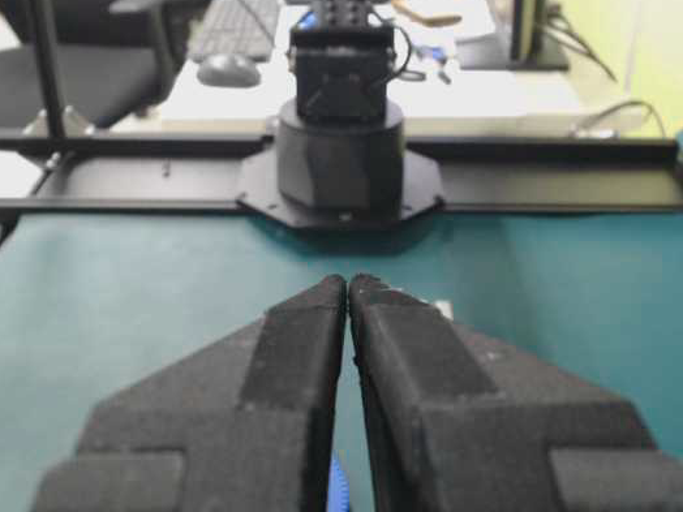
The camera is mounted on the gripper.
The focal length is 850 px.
[request] Which would the camera see as farther away: point (464, 5) or point (11, 424)?
[reply] Point (464, 5)
[request] How far is point (77, 215) from me, looking through this camera? In cm, please.
[reply] Around 79.1 centimetres
[request] What's the z-distance of point (373, 51) from the camera? In cm, please.
[reply] Around 70.2 centimetres
[request] Please tell me the depth of point (638, 377) as seen from the camera. In cm, please.
[reply] Around 57.9 centimetres
